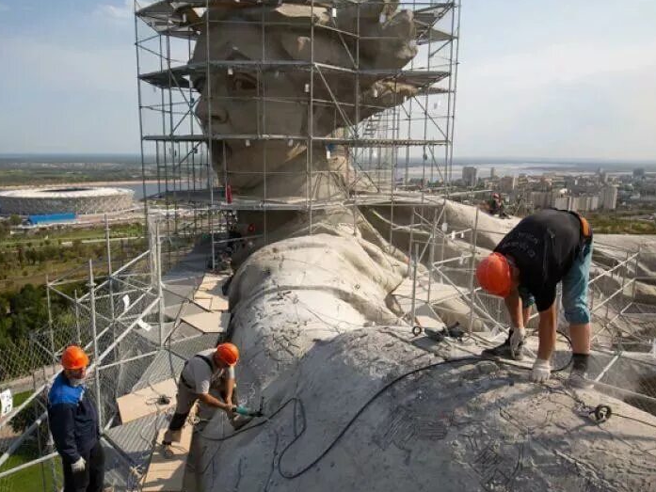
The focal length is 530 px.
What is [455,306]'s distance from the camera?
1328 cm

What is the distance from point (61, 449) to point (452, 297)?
9038mm

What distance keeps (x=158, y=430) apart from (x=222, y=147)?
10468 mm

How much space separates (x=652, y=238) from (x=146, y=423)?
18951 millimetres

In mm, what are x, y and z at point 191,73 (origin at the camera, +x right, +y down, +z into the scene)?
(-3753, -4729, 14571)

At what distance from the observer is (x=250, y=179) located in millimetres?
15583

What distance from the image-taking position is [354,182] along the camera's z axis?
1642 cm

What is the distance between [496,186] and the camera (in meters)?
38.9

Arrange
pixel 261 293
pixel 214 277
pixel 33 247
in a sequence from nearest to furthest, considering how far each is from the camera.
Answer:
pixel 261 293
pixel 214 277
pixel 33 247

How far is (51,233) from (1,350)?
159 feet

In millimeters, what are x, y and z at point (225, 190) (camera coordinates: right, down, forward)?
(-2856, -1544, 14749)

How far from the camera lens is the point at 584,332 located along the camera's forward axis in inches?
170

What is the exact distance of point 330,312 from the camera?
7815mm

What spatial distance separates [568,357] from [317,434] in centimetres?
637

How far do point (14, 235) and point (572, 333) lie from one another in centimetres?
7244

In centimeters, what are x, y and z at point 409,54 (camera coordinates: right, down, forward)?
(227, -536, 1500)

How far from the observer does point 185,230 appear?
1710 centimetres

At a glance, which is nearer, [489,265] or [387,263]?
[489,265]

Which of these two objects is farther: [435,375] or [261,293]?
[261,293]

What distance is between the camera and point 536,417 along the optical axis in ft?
11.4

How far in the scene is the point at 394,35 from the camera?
1488 cm

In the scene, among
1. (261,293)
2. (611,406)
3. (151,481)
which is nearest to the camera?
(611,406)

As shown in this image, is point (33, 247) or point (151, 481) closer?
point (151, 481)
